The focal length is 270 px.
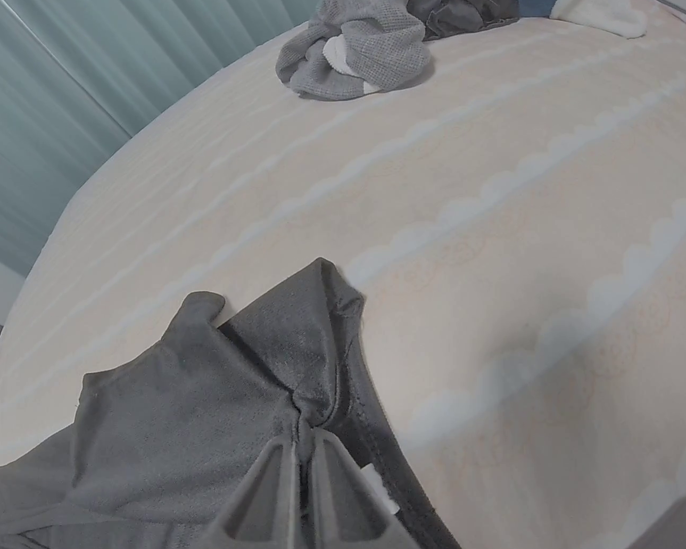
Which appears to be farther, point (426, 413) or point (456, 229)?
point (456, 229)

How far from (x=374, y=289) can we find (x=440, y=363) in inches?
1.81

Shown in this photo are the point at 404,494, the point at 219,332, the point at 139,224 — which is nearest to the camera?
the point at 404,494

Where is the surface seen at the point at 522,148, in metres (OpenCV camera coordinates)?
(0.113, -0.077, 0.151)

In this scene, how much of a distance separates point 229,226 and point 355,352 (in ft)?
0.487

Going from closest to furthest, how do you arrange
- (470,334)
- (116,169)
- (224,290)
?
(470,334) → (224,290) → (116,169)

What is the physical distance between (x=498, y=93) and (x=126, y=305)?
36.4 cm

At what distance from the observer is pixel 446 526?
73 millimetres

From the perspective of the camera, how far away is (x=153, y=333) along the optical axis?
0.168m

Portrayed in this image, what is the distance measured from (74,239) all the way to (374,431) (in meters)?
0.692

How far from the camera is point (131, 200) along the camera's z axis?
1.185 ft

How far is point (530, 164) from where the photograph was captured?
0.143m

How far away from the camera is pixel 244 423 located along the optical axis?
0.108m

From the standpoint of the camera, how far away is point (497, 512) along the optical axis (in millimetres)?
70

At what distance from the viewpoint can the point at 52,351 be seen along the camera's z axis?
0.223 meters

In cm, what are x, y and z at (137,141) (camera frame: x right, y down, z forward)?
(-65.7, -45.6, 70.7)

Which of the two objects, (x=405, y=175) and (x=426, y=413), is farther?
(x=405, y=175)

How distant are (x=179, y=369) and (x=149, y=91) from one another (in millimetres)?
1513

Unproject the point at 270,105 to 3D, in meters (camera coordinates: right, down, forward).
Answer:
(-0.089, -0.226, 0.327)

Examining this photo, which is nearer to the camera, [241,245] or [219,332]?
[219,332]

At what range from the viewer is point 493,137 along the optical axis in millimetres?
164

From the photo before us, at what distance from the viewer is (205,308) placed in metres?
0.148

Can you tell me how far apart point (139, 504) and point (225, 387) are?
93 mm
